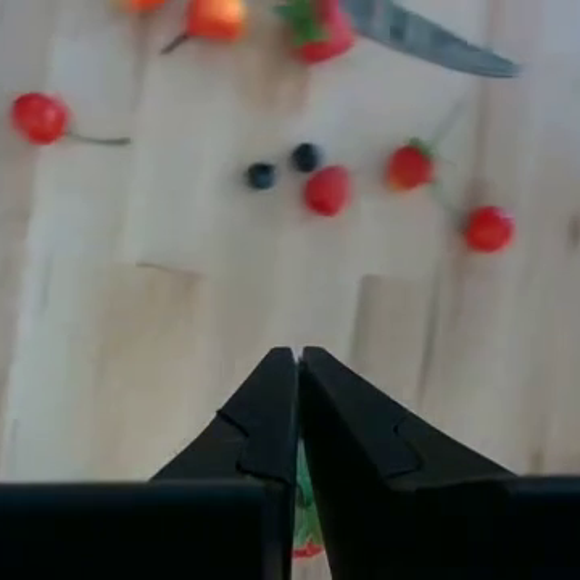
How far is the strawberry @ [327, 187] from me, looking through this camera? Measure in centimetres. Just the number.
26.9

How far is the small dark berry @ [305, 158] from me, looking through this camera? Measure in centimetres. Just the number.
27.3

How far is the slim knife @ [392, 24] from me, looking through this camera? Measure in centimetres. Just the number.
28.3

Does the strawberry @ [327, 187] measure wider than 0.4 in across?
Yes

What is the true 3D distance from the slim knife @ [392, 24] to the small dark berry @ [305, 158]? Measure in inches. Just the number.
3.5

